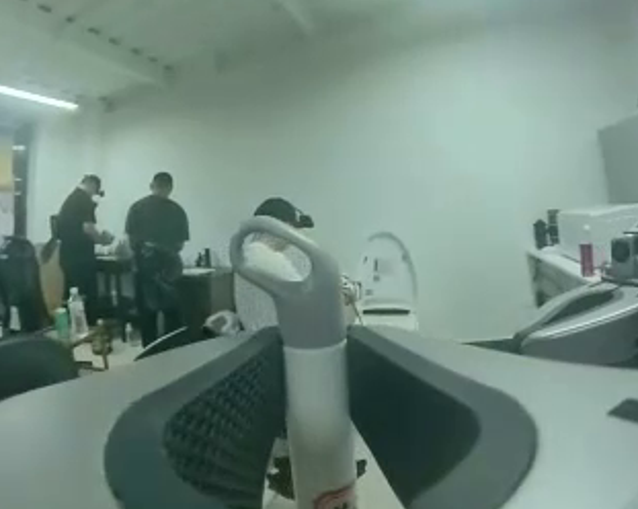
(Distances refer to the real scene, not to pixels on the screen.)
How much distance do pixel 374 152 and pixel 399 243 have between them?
74.8cm

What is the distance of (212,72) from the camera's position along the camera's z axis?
2711 mm

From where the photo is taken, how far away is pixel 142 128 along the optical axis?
3125mm

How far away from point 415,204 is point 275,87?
161.2 cm

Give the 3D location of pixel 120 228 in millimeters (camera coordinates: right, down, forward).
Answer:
(-2403, -204, 3398)

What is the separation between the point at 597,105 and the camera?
1629 mm

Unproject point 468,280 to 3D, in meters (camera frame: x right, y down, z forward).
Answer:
(1.074, 0.221, 2.179)

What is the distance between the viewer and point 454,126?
2.03 meters

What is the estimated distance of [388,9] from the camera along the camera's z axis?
6.655 feet

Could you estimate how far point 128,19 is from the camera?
6.095 feet

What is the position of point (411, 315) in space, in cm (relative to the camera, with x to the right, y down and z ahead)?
(57.4, 39.4, 196.9)

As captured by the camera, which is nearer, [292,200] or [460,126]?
[460,126]

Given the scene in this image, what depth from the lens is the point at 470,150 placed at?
2023mm

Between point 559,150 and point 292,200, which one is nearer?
point 559,150

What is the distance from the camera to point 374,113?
7.305ft

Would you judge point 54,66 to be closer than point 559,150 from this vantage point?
No

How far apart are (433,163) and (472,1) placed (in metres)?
1.43

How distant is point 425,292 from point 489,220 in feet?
2.29

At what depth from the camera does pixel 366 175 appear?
7.644 ft

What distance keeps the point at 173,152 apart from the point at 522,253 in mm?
3332

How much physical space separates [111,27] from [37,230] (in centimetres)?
260.1
